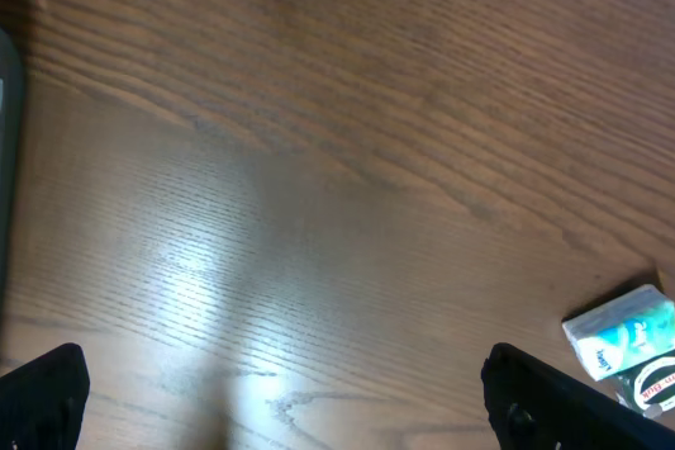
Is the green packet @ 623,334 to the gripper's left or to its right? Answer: right
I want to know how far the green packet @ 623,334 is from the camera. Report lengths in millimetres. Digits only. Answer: 325
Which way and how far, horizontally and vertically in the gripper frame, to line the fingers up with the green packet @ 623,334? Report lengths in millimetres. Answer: 275 to the right, 151 down
